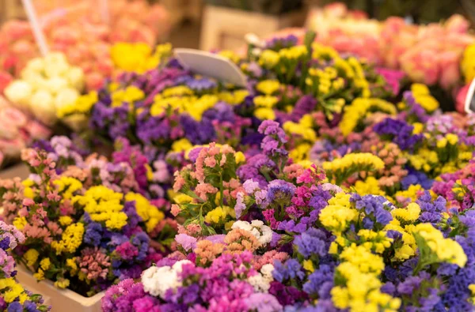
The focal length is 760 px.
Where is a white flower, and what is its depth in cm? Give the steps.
Pixel: (162, 278)
Edge pixels: (143, 287), (191, 262)
Size in pixels = sqrt((191 - 143)^2 + (287 - 262)^2) = 54 px
Actual size ≈ 6.1 cm
Depth = focal length * actual size / size in pixels = 760 * 6.1 / 54 = 85.9 cm
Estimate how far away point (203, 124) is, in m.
1.242
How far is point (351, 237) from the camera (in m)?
0.849
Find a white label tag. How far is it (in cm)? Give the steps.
Pixel: (210, 65)
Edge pixels: (174, 51), (245, 79)
Size in pixels = sqrt((245 - 174)^2 + (79 - 51)^2) = 76 px
Actual size ≈ 13.5 cm
Depth = focal length * actual size / size in pixels = 760 * 13.5 / 76 = 135.0 cm
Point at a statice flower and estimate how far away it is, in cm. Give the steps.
Pixel: (398, 133)
Edge pixels: (377, 123), (419, 142)
Size in pixels = sqrt((419 - 377)^2 + (142 - 123)^2) = 46 px
Actual size ≈ 7.1 cm
Depth = focal length * actual size / size in pixels = 760 * 7.1 / 46 = 117.3 cm
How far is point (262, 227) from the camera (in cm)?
92.7
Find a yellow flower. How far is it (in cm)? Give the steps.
Pixel: (355, 163)
Edge pixels: (322, 165), (381, 160)
Size in pixels = sqrt((381 - 322)^2 + (165 - 160)^2) = 59 px
Actual size ≈ 8.3 cm
Depth = focal length * actual size / size in pixels = 760 * 8.3 / 59 = 106.9 cm
